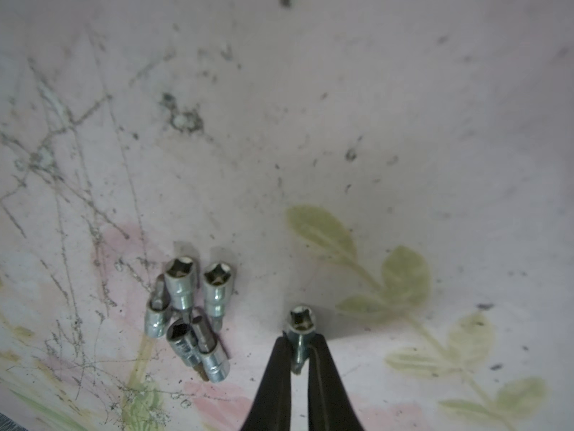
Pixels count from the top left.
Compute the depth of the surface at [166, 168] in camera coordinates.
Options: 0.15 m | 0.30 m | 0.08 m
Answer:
0.08 m
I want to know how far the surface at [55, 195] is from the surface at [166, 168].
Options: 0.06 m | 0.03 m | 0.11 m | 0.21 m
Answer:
0.06 m
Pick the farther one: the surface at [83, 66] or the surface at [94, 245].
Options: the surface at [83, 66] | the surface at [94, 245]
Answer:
the surface at [94, 245]
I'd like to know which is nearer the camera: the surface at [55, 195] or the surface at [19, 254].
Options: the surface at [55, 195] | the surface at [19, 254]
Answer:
the surface at [55, 195]
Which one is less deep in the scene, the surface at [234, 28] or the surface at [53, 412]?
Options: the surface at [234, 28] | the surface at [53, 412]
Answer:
the surface at [234, 28]
